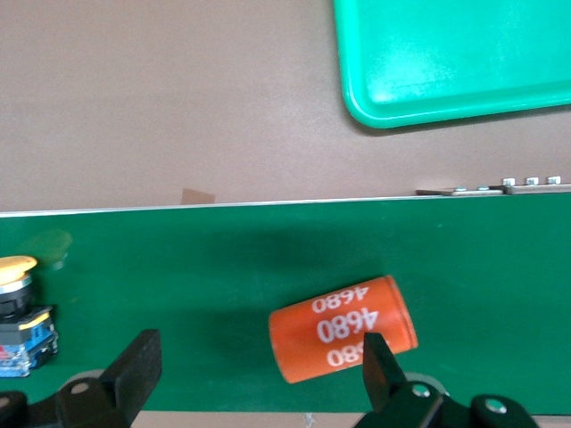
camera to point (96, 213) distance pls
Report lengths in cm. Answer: Approx. 23.6 cm.
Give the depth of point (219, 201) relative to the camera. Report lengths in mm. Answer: Approx. 304 mm.
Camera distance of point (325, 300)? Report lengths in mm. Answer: Approx. 218 mm.
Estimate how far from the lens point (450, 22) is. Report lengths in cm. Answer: Approx. 27.2 cm.
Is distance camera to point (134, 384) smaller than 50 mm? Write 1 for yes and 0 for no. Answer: 0
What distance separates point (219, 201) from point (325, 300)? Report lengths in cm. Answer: Approx. 13.7 cm.
